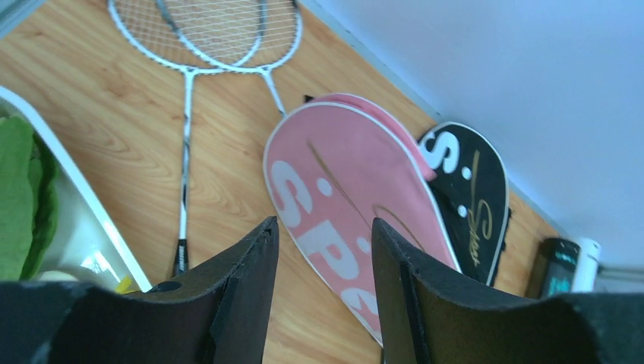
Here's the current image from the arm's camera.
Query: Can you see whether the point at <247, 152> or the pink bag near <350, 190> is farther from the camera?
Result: point at <247, 152>
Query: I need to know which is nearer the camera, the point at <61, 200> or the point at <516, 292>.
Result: point at <61, 200>
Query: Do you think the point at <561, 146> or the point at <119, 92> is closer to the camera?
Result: point at <119, 92>
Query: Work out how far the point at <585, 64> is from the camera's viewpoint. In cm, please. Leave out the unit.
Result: 42.2
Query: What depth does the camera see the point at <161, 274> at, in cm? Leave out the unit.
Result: 37.7
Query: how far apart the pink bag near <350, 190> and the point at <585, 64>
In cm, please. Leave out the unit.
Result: 37.0
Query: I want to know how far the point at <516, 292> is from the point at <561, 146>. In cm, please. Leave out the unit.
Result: 29.3
